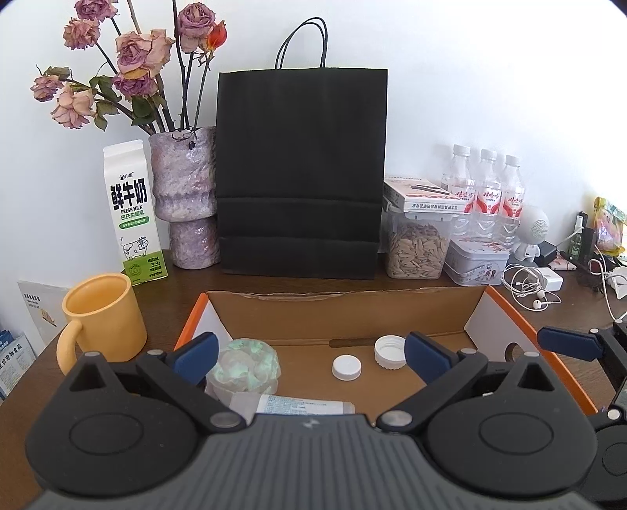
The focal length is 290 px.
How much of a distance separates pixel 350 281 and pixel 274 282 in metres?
0.12

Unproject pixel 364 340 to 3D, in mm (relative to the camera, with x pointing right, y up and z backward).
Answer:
(60, -91, -327)

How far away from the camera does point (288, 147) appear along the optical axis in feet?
1.33

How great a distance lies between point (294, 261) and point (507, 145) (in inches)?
19.18

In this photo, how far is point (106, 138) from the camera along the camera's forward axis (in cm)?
49.4

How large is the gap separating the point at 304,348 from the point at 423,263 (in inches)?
9.98

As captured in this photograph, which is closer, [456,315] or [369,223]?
[456,315]

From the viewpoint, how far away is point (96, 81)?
12.10 inches

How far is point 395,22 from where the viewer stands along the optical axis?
0.39m

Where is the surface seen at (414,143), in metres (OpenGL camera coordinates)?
(0.188, 0.218, -0.486)

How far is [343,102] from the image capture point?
0.37m

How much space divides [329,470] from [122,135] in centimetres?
68.6

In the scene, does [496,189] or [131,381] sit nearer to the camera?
[131,381]

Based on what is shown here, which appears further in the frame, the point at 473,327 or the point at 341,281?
the point at 341,281

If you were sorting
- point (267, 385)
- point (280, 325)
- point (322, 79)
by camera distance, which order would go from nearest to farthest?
point (267, 385) → point (280, 325) → point (322, 79)

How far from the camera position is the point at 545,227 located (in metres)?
0.46

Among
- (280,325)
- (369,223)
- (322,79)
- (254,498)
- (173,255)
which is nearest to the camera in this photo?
(254,498)

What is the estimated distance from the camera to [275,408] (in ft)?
0.56

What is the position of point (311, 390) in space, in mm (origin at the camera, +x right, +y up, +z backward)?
(-1, -125, -267)

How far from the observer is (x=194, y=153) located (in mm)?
404

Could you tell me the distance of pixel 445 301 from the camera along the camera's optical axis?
1.033 ft

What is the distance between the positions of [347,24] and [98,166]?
24.01 inches

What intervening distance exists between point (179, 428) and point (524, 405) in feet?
0.27
